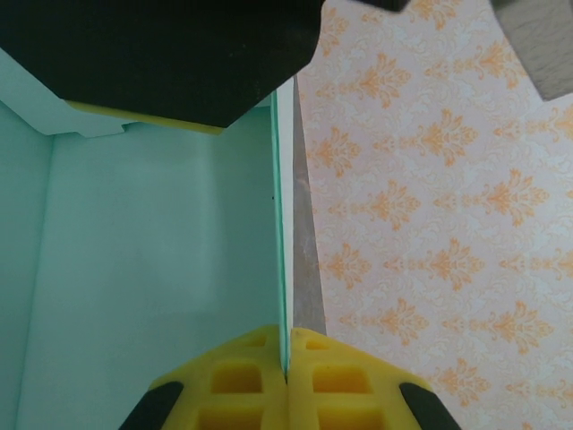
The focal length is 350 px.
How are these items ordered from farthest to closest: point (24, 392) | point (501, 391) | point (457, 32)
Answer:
point (501, 391), point (457, 32), point (24, 392)

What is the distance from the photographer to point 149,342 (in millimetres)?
166

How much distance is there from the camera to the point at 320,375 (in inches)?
2.81

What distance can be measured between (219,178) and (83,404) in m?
0.123

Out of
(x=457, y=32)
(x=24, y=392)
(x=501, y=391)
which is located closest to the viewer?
(x=24, y=392)

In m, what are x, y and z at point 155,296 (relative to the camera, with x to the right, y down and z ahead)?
(-0.066, 0.041, 0.170)

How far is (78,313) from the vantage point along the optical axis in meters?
0.171

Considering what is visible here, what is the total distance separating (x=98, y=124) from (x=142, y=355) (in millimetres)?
113

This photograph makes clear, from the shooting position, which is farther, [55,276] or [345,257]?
[345,257]

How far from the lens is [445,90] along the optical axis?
373 millimetres

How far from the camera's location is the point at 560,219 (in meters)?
0.352

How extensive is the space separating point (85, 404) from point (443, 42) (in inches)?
16.71

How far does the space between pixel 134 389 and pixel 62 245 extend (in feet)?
0.266

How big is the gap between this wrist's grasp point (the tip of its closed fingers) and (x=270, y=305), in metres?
0.071

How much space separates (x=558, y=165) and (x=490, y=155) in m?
0.061

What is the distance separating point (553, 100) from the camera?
0.339 meters

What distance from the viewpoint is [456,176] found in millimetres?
382

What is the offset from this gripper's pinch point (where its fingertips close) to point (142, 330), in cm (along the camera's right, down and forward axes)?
(-7.1, 2.2, 7.4)

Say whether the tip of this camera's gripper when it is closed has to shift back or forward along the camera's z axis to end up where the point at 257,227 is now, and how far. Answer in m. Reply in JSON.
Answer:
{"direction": "forward", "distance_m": 0.079}

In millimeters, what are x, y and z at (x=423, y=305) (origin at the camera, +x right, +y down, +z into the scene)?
(159, 112, 415)

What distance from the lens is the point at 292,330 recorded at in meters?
0.086

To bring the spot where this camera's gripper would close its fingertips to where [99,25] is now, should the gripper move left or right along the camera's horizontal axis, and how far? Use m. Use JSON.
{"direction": "left", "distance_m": 0.029}

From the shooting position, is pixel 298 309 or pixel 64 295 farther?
pixel 298 309

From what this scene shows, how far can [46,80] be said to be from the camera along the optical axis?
0.064m

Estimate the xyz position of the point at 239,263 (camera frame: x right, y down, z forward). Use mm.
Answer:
(-24, 25, 169)

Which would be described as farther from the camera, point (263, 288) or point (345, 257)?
point (345, 257)

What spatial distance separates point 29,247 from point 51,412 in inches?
3.06
